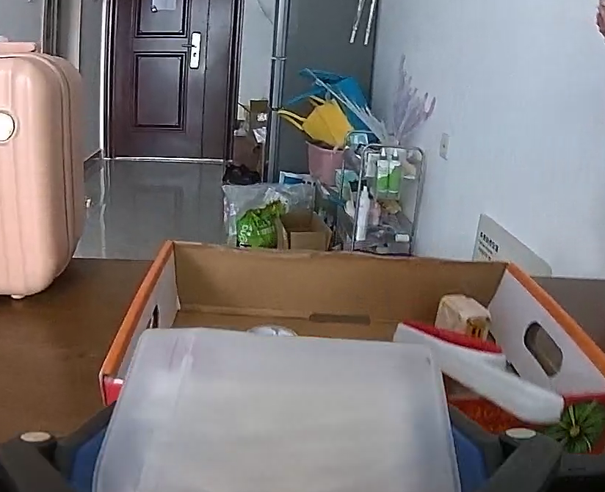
### what's the real distance the translucent white plastic box at (x=277, y=393) to the spot at (x=437, y=431)
Answer in centimetres. Reply in plain English.
Roughly 4cm in a straight line.

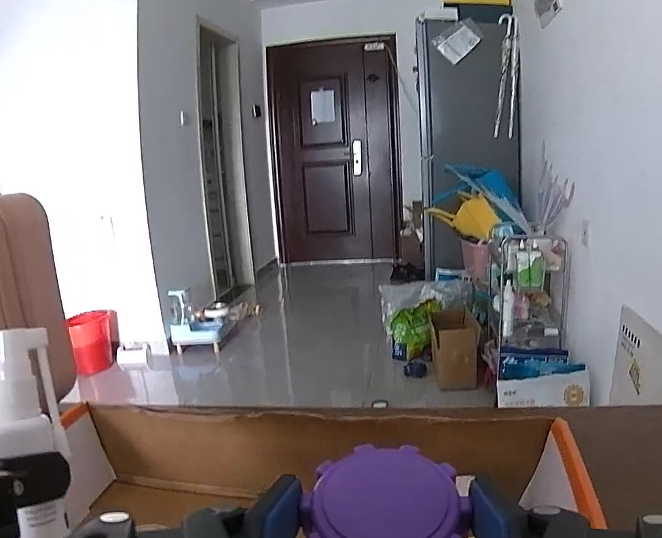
### what's the real distance the spot at (x=100, y=62) to the purple gear-edged cap at (x=385, y=530)
Answer in centimetres. Reply in plain English.
Roughly 294cm in a straight line.

